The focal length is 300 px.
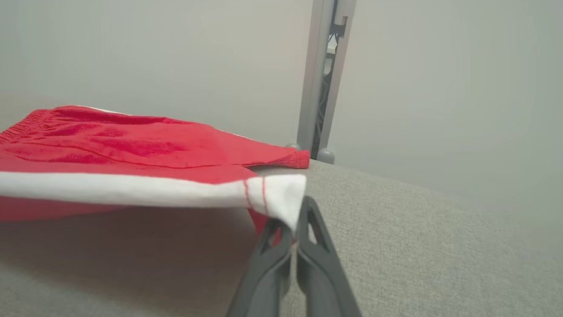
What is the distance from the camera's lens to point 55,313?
6.03 inches

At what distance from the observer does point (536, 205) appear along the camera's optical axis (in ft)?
1.775

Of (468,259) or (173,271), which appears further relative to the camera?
(468,259)

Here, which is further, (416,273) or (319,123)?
(319,123)

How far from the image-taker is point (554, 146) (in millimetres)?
492

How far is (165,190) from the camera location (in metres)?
0.097

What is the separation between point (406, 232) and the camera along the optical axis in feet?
0.809

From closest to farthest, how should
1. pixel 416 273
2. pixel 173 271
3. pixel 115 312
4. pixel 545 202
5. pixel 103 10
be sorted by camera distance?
pixel 115 312 → pixel 173 271 → pixel 416 273 → pixel 545 202 → pixel 103 10

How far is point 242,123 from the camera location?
673 millimetres

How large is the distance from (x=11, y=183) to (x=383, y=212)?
25.6 centimetres

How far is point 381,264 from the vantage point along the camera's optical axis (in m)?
0.210

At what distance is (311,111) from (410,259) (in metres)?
0.439

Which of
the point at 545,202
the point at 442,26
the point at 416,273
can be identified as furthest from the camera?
the point at 545,202

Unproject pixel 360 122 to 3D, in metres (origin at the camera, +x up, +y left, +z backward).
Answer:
(0.071, -0.158, -0.595)

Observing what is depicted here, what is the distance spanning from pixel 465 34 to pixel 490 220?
338 mm

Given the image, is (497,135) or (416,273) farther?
(497,135)

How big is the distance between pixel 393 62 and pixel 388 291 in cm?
44.8

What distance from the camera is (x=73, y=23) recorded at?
697mm

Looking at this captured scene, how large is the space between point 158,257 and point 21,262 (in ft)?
0.266

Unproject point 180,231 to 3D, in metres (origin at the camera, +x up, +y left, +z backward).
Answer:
(-0.053, 0.073, -0.215)

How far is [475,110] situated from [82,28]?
83.9cm

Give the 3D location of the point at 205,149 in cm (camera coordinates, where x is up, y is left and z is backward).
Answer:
(0.8, 7.4, -28.9)

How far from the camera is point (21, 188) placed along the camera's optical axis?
0.112 meters
